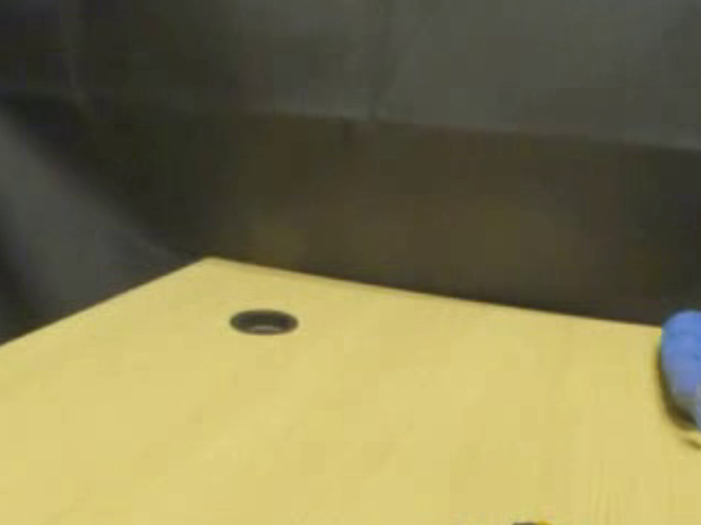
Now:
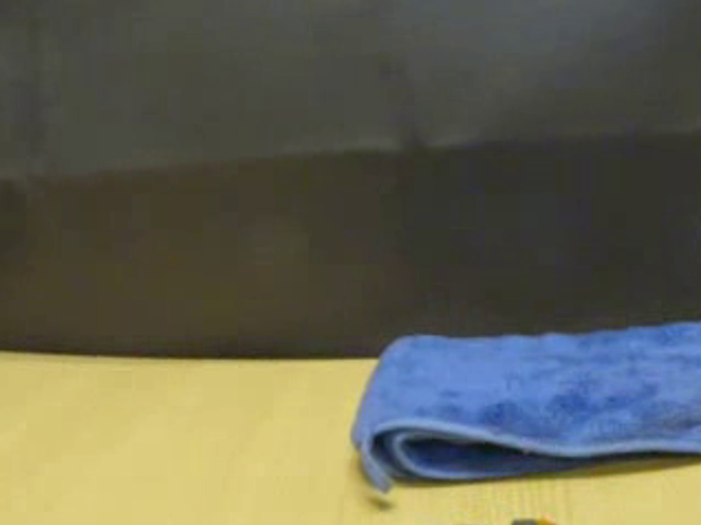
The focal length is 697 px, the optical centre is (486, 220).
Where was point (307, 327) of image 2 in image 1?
[596, 290]
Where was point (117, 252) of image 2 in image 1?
[439, 201]
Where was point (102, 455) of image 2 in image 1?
[434, 378]
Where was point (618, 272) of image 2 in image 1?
out of view
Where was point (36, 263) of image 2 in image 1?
[352, 198]
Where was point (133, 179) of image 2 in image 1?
[471, 139]
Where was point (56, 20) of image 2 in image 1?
out of view
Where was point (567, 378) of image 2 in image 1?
out of view
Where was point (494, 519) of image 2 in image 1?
out of view
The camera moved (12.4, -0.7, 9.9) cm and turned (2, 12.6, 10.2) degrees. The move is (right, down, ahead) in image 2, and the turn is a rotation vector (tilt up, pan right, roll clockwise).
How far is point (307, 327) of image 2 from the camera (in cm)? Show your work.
Same point in image 1: (596, 290)
Lens distortion: too large to triangulate
Depth ≈ 55.6 cm
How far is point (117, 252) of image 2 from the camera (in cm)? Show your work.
Same point in image 1: (439, 201)
Lens distortion: too large to triangulate
Depth ≈ 52.8 cm
